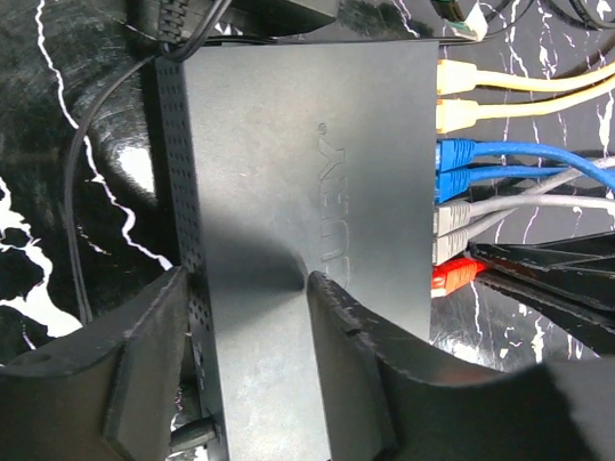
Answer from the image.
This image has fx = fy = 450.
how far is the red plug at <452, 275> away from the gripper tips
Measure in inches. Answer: 4.4
